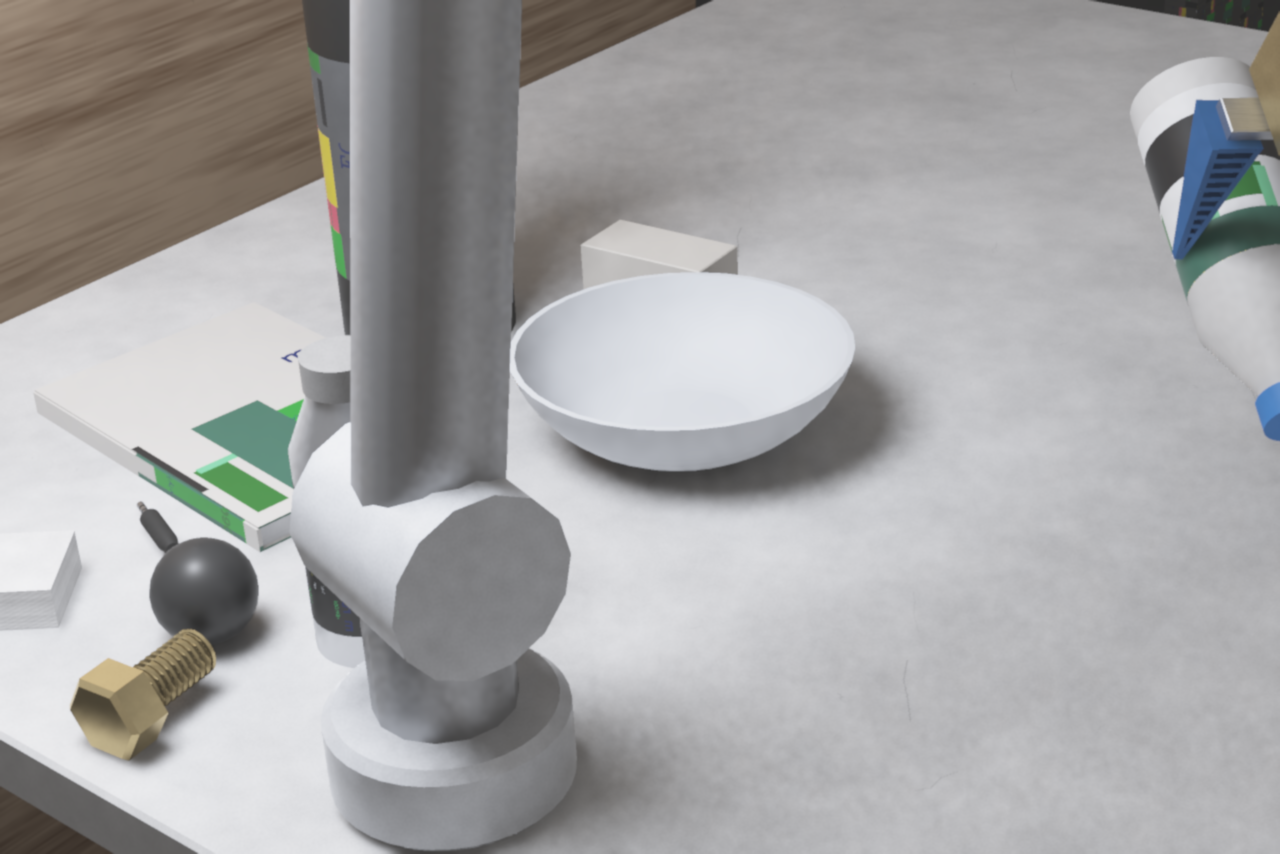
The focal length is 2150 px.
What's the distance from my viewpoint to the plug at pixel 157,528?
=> approximately 91.9cm
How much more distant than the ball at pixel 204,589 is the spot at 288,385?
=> approximately 19.2cm
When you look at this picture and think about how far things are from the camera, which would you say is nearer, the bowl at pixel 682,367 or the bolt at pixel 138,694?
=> the bolt
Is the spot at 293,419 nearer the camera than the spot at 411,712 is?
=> no
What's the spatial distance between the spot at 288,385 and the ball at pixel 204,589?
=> approximately 20.9cm
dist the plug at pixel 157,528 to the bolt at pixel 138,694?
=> approximately 14.8cm
